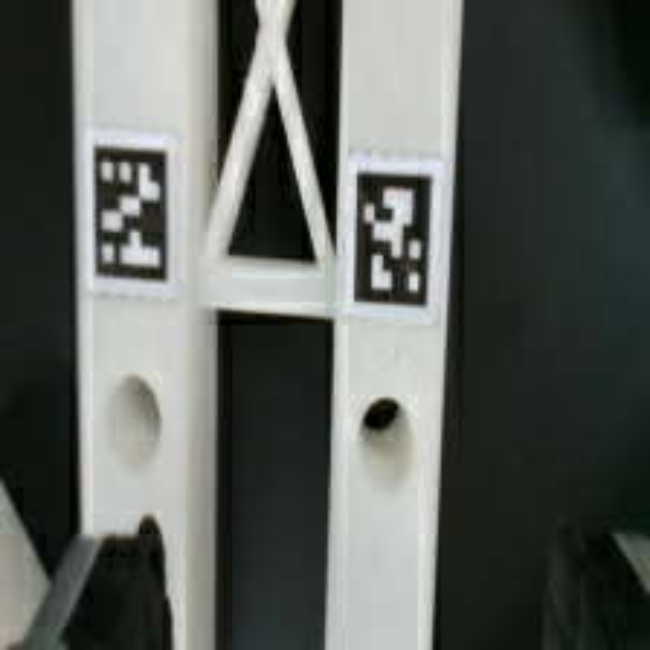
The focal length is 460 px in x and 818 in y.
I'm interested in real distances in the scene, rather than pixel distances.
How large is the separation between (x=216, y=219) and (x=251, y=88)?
0.023 metres

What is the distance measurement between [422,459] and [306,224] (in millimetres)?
58

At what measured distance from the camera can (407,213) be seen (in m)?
0.121

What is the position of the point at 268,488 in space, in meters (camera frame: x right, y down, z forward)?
(-0.022, 0.033, 0.161)

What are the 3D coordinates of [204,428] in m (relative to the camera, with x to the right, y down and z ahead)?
(-0.039, 0.019, 0.144)

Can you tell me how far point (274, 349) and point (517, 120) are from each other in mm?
90

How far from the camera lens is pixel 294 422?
15.9 cm

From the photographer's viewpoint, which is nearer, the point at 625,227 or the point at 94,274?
the point at 94,274

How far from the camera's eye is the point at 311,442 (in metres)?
0.159

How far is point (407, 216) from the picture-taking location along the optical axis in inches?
4.79

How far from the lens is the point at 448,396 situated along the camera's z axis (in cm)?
15.6

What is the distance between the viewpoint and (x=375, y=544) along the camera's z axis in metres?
0.129

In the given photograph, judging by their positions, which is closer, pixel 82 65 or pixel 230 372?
pixel 82 65

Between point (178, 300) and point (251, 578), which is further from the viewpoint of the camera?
point (251, 578)

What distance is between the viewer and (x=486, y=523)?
0.159m

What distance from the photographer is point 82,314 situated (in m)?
0.126

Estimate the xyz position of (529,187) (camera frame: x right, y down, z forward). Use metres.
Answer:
(0.065, -0.024, 0.149)

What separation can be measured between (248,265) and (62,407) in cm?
7.8

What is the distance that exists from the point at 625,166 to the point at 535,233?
0.030 metres

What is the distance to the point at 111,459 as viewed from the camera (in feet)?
0.422

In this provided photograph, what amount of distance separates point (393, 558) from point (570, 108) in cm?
9.8
